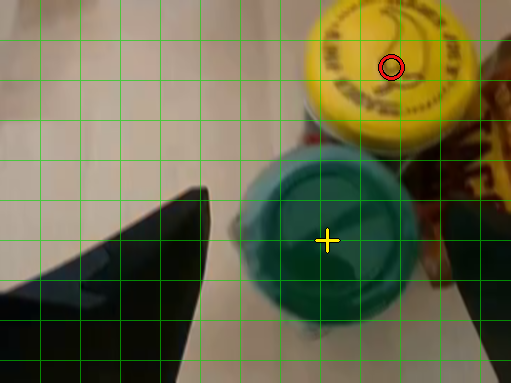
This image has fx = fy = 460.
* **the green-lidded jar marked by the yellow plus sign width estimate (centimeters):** 4
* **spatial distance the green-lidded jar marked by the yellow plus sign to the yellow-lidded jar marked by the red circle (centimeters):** 5
